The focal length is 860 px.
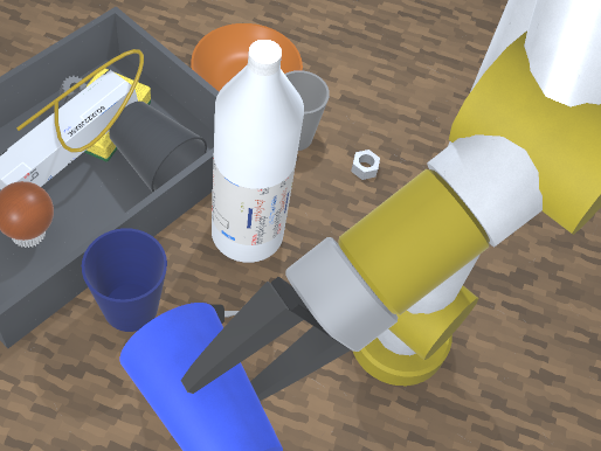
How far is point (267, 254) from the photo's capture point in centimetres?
101.6

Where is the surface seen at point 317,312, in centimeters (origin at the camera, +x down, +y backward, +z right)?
(4.9, -48.7, 1.0)

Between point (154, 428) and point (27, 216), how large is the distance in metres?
0.269

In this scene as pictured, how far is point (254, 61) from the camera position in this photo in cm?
77.3

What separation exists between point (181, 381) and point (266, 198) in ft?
1.406

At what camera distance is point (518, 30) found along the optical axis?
54.7 centimetres

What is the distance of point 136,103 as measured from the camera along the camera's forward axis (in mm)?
1030

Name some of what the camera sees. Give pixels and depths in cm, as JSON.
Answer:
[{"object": "nut", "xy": [368, 159], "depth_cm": 110.8}, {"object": "bottle", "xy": [255, 155], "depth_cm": 84.0}, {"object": "cup", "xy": [154, 143], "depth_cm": 99.2}, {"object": "box", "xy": [75, 131], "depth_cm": 101.1}]

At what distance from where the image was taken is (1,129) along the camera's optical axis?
1.080 metres

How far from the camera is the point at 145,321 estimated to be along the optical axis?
943 mm

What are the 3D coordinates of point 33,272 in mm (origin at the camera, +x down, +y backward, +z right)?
(54, -978, -308)

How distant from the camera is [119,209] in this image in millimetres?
1035

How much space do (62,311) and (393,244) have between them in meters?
0.572

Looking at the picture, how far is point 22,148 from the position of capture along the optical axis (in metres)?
0.998
